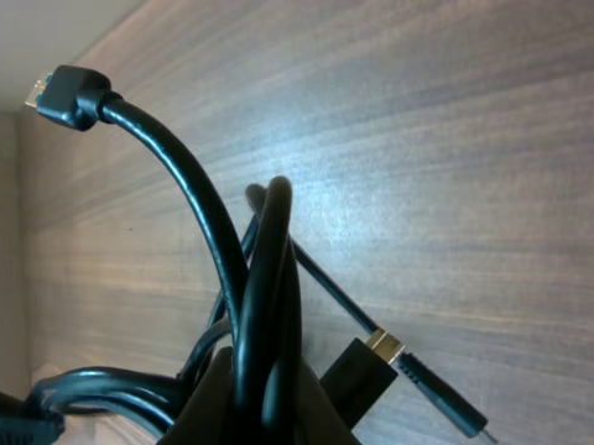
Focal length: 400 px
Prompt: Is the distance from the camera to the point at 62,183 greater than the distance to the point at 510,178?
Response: Yes.

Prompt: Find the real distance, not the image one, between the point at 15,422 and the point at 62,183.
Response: 54.6cm.

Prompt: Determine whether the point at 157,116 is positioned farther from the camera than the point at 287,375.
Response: Yes.

